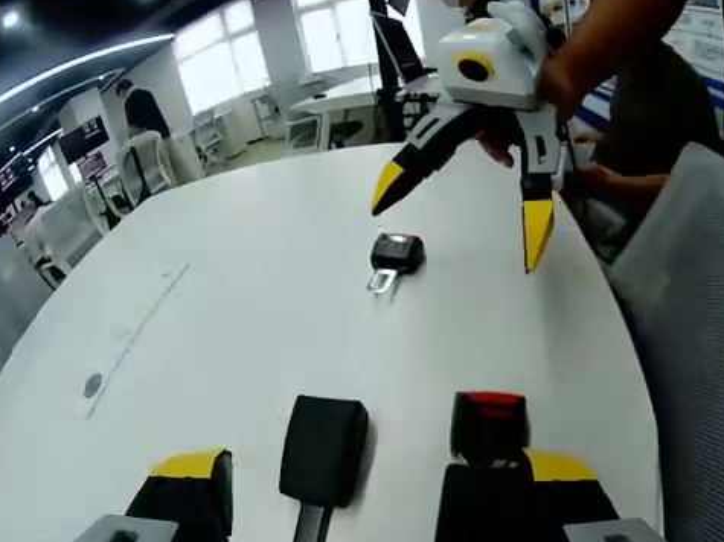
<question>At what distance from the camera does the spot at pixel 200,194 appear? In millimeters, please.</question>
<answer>772</answer>
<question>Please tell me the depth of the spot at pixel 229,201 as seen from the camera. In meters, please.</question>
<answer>0.650</answer>
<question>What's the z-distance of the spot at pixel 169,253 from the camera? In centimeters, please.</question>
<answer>52.5</answer>
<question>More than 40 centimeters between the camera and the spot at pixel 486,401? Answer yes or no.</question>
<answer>No</answer>
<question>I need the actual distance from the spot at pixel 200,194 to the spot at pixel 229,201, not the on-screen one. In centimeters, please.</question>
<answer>19.7</answer>
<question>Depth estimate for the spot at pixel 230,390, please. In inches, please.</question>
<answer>10.4</answer>
